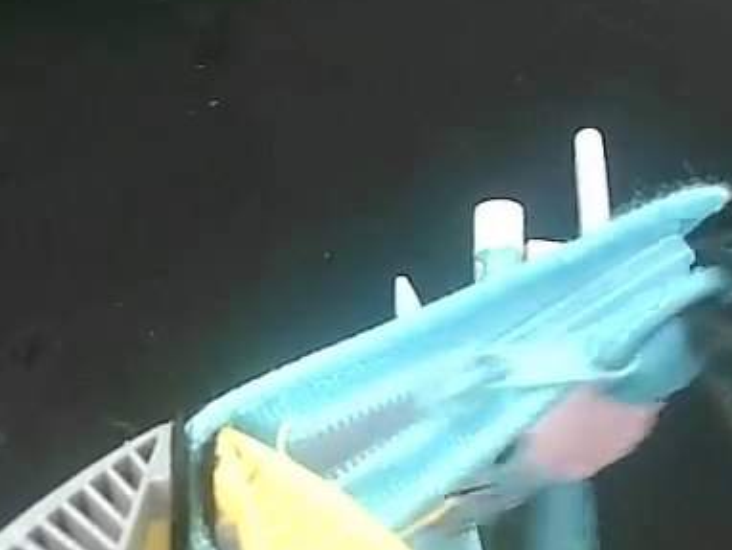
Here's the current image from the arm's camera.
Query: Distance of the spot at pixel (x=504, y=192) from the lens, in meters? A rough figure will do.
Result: 0.35 m
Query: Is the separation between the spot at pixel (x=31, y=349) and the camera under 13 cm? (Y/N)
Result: N
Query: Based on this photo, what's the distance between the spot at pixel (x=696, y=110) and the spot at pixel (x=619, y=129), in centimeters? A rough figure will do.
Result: 3 cm
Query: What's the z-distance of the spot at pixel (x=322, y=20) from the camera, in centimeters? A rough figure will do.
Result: 36 cm
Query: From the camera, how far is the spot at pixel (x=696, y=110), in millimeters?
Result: 377 mm
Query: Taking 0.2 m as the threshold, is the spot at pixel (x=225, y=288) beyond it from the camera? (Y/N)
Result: Y
